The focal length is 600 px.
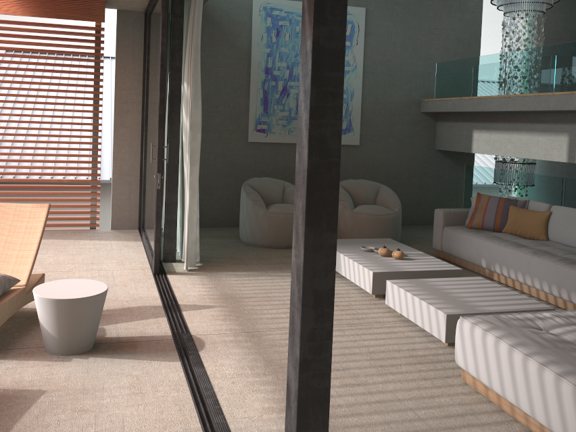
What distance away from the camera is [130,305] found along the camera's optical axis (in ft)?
16.3

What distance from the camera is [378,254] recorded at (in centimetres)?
607

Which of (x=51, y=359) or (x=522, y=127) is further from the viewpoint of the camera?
(x=522, y=127)

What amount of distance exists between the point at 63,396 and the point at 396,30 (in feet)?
23.9

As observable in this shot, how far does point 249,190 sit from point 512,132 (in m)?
3.43

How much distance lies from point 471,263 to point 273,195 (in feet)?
8.36

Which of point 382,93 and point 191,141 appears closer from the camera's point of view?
point 191,141

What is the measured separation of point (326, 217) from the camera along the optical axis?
2070 mm

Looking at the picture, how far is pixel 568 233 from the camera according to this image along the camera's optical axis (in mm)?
6178

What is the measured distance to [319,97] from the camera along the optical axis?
78.5 inches

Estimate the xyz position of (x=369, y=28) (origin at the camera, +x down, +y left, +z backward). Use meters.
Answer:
(-2.81, -1.23, -8.75)

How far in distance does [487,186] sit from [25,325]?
269 inches

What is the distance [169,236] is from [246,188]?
1534 millimetres

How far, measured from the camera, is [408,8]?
889 cm

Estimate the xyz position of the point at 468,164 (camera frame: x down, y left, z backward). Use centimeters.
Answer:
(-83, -289, -962)

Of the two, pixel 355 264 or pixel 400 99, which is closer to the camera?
pixel 355 264

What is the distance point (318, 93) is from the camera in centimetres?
199

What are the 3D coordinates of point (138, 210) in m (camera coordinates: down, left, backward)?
(-0.07, 2.06, -8.18)

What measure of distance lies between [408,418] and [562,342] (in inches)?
36.7

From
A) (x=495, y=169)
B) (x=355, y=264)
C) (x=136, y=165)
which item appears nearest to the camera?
(x=355, y=264)

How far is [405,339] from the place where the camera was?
14.6 ft

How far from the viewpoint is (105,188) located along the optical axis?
36.1 ft

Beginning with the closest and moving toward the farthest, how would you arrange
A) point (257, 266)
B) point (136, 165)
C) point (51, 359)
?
point (51, 359) → point (257, 266) → point (136, 165)
